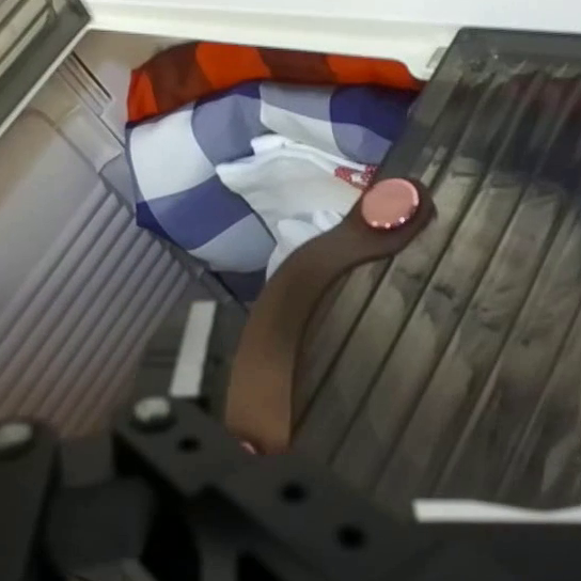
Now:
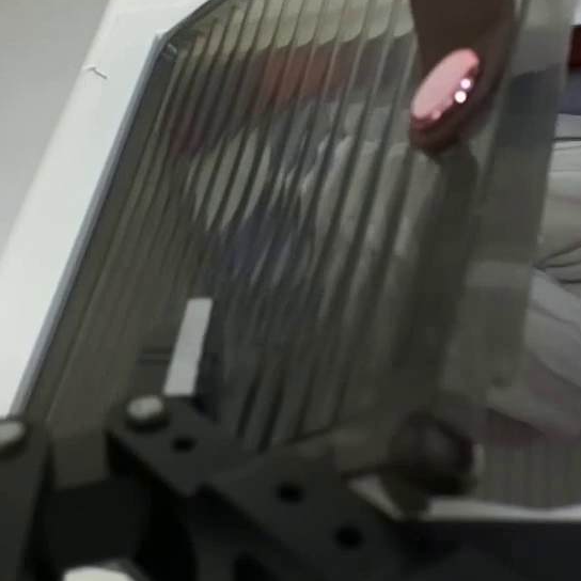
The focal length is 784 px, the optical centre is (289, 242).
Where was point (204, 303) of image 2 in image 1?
on the gripper
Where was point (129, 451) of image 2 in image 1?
on the gripper
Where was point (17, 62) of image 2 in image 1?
out of view
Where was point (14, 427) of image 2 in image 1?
on the gripper
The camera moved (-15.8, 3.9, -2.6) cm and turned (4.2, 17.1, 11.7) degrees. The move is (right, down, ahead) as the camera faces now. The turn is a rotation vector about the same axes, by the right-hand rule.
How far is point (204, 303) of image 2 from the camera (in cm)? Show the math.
In image 1: it moves with the camera, so can't triangulate
Depth by eye ~ 15.5 cm
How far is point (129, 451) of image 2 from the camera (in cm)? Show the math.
In image 1: it moves with the camera, so can't triangulate
Depth by eye ~ 10.8 cm
